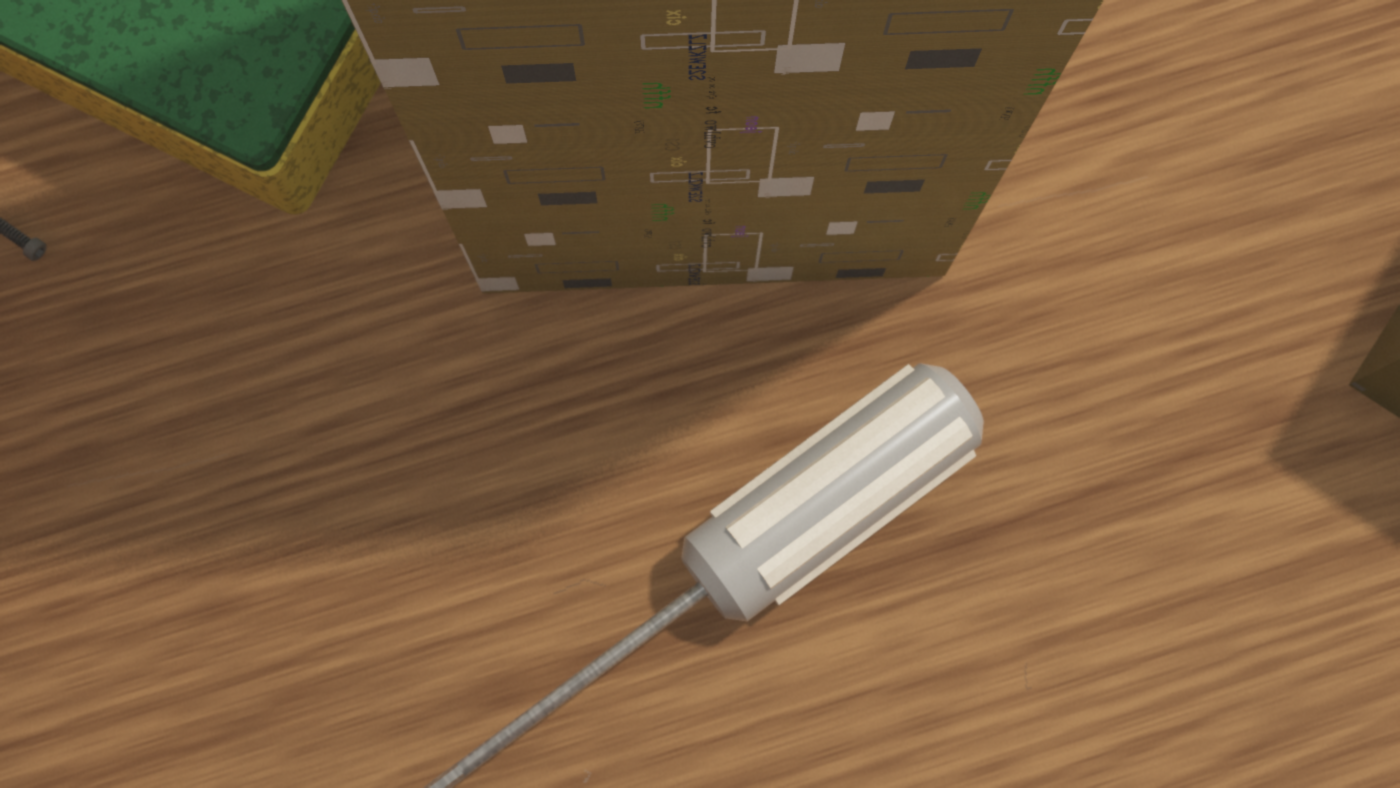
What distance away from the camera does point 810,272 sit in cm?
34.4

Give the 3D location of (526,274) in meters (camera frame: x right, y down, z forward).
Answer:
(-0.035, -0.024, 0.336)

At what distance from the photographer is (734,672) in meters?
0.336

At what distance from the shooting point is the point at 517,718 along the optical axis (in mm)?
322

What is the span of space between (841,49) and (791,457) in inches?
4.59

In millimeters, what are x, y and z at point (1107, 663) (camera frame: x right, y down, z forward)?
(83, 55, 336)

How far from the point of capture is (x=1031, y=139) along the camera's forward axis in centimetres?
35.8

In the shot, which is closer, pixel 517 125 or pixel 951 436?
pixel 517 125

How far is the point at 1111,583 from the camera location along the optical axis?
0.340m

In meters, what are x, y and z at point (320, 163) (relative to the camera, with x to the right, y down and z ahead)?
(-0.079, -0.048, 0.346)

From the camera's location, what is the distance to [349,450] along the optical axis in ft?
1.128

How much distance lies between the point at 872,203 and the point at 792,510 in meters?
0.062

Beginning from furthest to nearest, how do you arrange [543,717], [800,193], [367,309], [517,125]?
[367,309] > [543,717] > [800,193] > [517,125]

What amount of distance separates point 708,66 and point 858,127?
0.118ft

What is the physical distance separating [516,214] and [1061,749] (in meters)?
0.152

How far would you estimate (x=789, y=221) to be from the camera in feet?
1.010

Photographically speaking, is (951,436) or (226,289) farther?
(226,289)

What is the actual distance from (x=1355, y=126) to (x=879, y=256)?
0.113m

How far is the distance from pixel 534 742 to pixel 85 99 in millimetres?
160

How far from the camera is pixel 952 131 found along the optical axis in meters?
0.264

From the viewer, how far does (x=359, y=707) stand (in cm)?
33.4

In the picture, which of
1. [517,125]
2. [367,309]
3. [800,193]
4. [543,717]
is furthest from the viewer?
[367,309]

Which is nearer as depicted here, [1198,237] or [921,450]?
[921,450]
